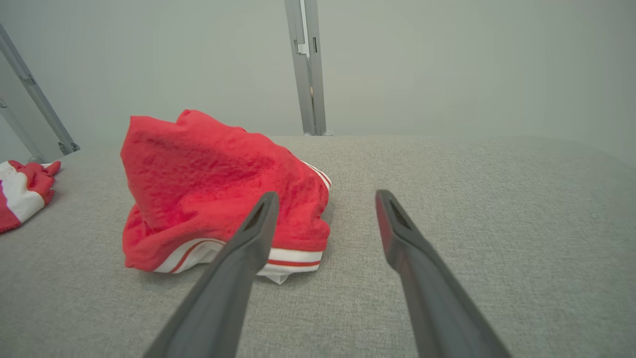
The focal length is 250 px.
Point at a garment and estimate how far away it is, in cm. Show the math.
Position in the image: (201, 165)
Endpoints: (128, 187), (326, 205)
Span in pixels = sqrt((326 - 128)^2 + (205 - 187)^2) = 199 px
Real span ≈ 17.2 cm
Distance from the camera = focal length * real span / span in pixels = 250 * 17.2 / 199 = 21.6 cm
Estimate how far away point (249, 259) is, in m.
0.078
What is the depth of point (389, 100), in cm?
68.0
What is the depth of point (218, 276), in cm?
6.8
